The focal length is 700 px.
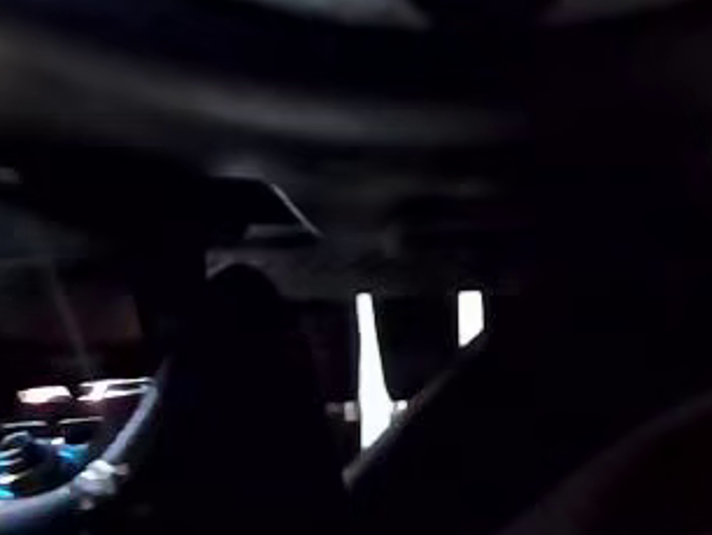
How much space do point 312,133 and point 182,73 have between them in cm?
1.1

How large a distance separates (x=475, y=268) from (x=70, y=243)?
38 mm

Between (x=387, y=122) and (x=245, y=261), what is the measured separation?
2.0 cm

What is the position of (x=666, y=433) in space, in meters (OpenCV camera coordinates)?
(0.037, 0.020, 0.079)

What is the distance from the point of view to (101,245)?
2.52 inches

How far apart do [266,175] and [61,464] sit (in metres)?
0.029

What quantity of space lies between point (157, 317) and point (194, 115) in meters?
0.017

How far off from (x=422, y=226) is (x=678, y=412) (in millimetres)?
40

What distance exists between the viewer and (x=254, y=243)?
0.225 ft

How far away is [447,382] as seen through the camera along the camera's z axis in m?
0.089

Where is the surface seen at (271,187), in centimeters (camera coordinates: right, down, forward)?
(-0.7, -0.7, 6.5)

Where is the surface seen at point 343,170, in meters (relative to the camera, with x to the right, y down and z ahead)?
(-0.001, -0.008, 0.063)

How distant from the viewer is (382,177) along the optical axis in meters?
0.063

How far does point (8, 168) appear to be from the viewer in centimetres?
6.5

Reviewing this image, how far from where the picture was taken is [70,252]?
0.211 feet

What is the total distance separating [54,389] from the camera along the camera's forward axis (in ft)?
0.202

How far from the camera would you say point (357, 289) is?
0.078 m

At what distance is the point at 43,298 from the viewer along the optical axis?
64 mm
